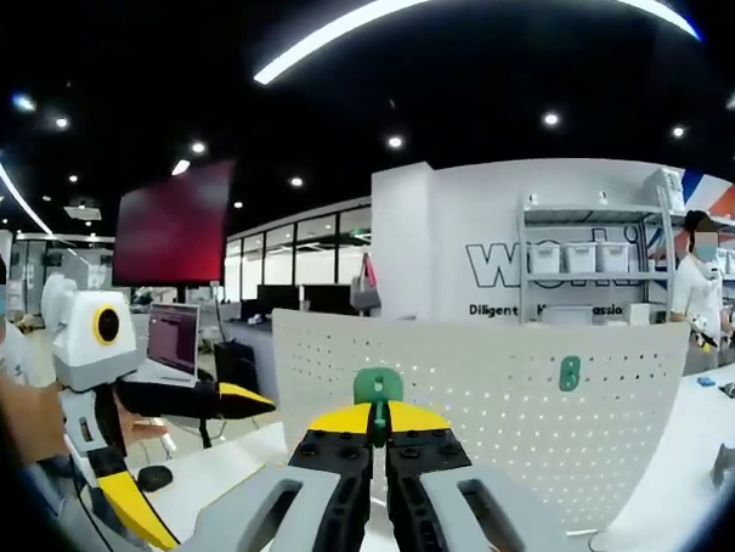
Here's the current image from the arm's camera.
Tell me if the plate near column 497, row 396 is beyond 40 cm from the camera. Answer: No.
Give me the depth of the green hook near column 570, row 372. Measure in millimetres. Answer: It's roughly 213 mm from the lens.
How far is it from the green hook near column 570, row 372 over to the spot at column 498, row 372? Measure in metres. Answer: Straight line: 0.093 m.
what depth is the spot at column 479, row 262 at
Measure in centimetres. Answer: 250.8 cm, roughly.
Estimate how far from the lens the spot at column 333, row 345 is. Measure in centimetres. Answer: 41.0 cm from the camera.
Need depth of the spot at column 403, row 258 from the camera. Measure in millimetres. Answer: I'd estimate 2709 mm.
